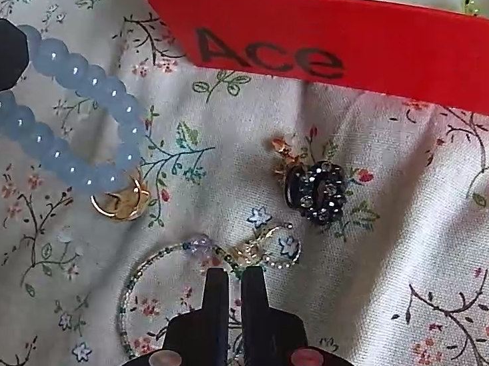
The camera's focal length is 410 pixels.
Which way does the red box at pixel <420, 53> travel if it's shoved inward, toward the photo's middle, left or right?
A: right
B: left
B
If the red box at pixel <420, 53> were dragged vertically to the bottom of the photo, would the bottom-right quarter contain it?
A: no
B: yes
B
